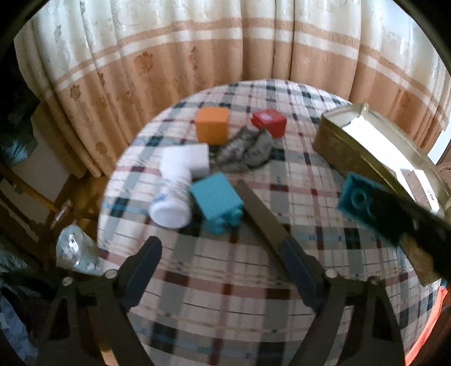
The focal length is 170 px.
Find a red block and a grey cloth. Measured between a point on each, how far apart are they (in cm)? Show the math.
Red block: pixel (270, 118), depth ≈ 20.4 cm
Grey cloth: pixel (249, 149), depth ≈ 16.9 cm
Offset across the image ≈ 6.3 cm
Depth offset = 20.4 − 16.9 = 3.5 cm
Straight-line distance = √(offset across the image² + depth offset²) = √(6.3² + 3.5²) = 7.2 cm
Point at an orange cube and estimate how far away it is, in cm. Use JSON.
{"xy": [212, 120], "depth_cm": 19.6}
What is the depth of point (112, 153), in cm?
78.3
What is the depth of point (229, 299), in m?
0.115
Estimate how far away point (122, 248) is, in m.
0.137
